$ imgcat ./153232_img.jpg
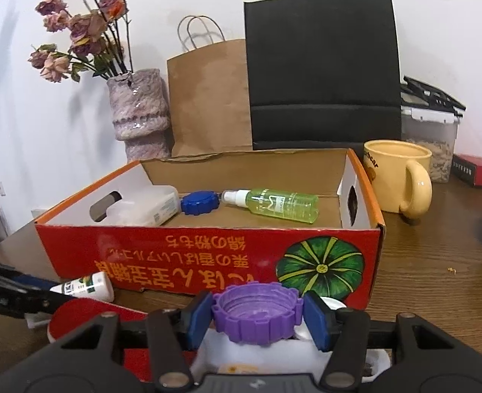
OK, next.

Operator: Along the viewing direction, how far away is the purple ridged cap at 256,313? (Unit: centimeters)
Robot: 12.2
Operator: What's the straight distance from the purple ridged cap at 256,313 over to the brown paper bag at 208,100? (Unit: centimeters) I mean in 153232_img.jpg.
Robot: 49.2
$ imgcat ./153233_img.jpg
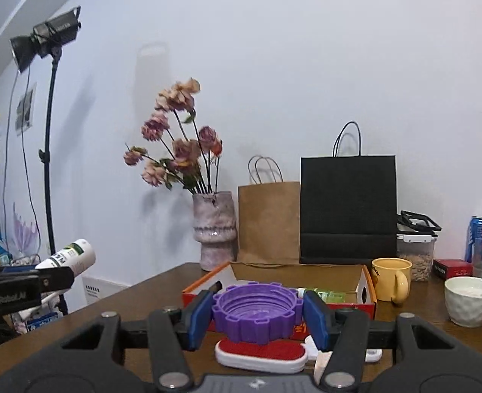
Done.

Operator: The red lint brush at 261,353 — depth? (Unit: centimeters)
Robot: 33.9
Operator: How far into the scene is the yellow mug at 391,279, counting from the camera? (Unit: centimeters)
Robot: 51.3
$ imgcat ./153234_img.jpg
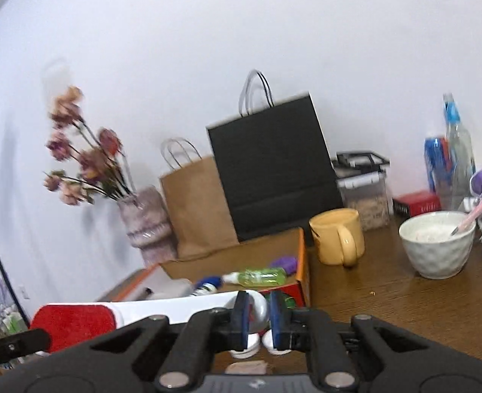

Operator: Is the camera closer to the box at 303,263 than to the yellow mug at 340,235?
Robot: Yes.
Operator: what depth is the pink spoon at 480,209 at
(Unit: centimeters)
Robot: 28.9
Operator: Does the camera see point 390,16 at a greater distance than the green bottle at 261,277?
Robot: Yes.
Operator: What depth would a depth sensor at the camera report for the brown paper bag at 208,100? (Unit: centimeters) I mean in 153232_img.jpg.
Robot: 54.3
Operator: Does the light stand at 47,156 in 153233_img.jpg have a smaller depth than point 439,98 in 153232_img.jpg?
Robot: No.
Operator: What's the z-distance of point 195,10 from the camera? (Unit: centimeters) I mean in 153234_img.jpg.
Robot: 69.4
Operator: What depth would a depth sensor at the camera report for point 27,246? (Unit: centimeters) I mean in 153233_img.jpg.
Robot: 163.1
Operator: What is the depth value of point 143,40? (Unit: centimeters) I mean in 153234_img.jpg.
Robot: 75.7
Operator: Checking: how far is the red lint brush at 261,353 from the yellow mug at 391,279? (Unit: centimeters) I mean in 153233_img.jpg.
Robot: 33.9
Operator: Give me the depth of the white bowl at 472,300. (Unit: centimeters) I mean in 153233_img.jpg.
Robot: 32.7
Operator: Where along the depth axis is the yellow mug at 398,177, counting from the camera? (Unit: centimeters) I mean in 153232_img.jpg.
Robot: 30.1
